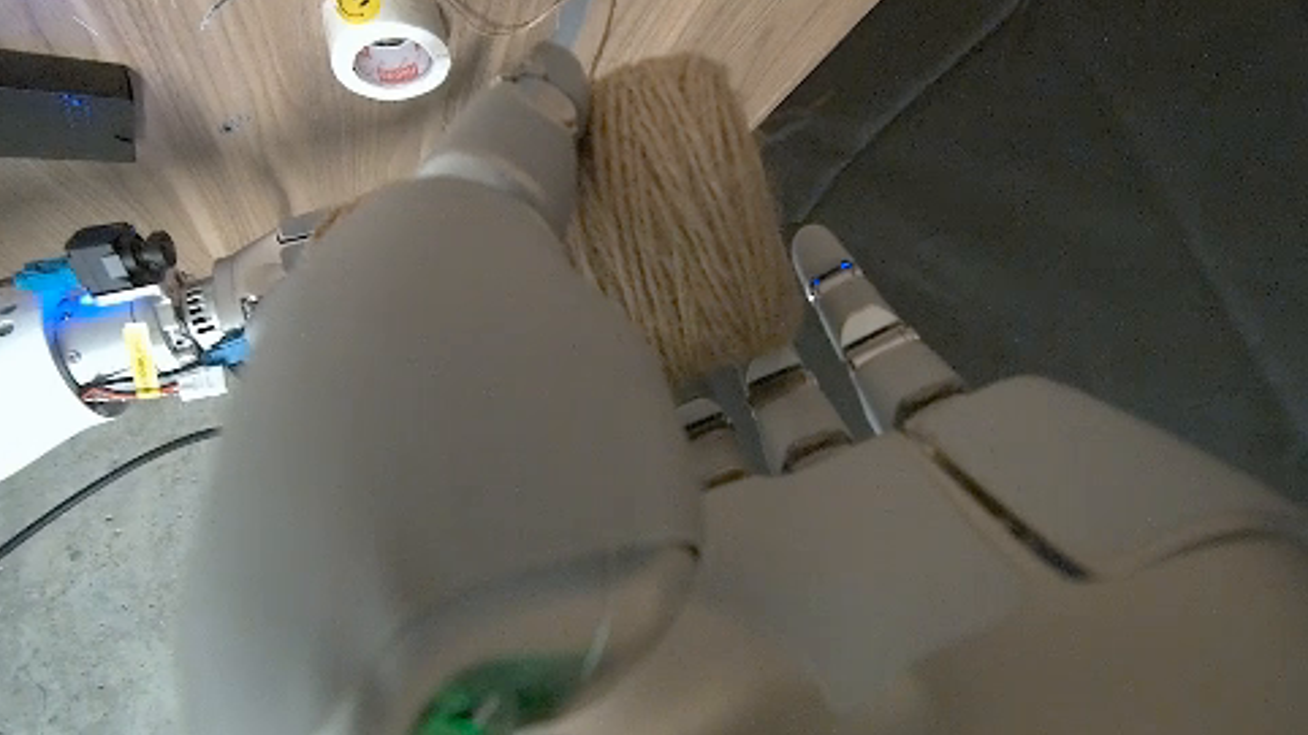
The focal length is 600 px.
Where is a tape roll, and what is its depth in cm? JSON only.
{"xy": [389, 20], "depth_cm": 32.4}
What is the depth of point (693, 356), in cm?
12.0
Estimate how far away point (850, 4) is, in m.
0.484
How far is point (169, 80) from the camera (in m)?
0.351
